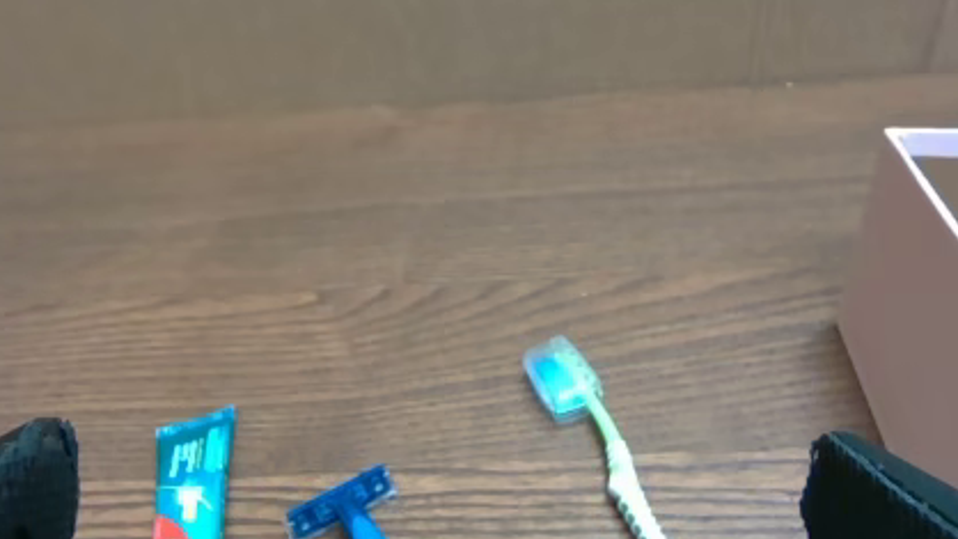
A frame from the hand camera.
For someone facing the lens head-on, which arm, left or right, would have to reach across their body to touch the Colgate toothpaste tube? Answer: Left.
If the image were rotated 180 degrees, which side would the Colgate toothpaste tube be on, left or right? Answer: Right.
